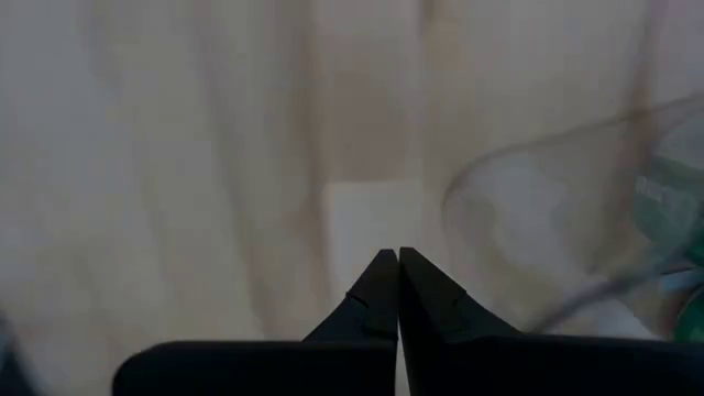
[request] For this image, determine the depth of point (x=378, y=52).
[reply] It's roughly 15 centimeters from the lens.
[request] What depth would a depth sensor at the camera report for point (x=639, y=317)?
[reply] Close to 19 centimeters.
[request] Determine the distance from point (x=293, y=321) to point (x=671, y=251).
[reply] Roughly 20 centimeters in a straight line.
